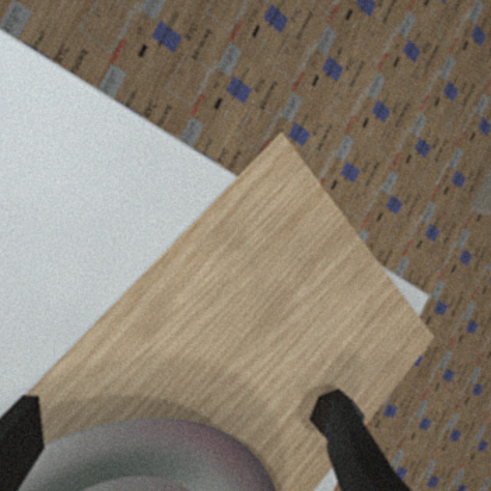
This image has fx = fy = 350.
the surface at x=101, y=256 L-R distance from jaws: left by 7 centimetres
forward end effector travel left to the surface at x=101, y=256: 14 centimetres
